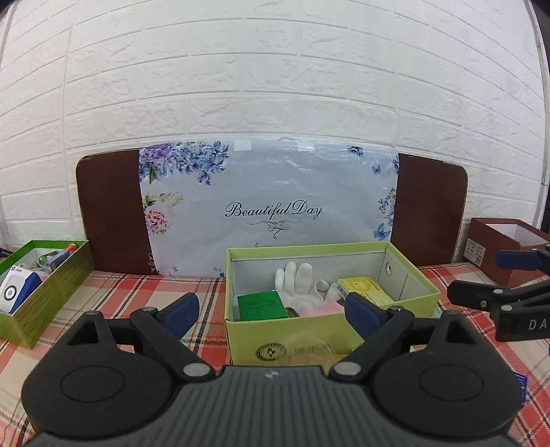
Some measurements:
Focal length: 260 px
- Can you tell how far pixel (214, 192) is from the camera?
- about 16.7 in
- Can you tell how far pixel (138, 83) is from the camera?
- about 14.3 in
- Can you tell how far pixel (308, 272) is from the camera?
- about 14.6 in
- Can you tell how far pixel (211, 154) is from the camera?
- about 15.8 in
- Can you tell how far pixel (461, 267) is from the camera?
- about 18.6 in
